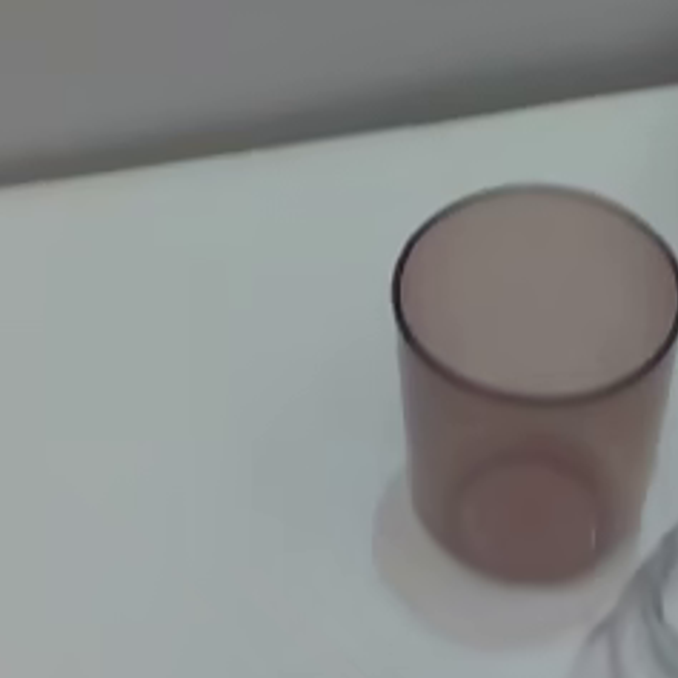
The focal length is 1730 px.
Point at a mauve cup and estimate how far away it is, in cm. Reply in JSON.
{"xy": [536, 296], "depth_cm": 43.6}
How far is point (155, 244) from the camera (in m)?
0.533
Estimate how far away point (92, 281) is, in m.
0.522
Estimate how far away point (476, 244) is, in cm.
43.1
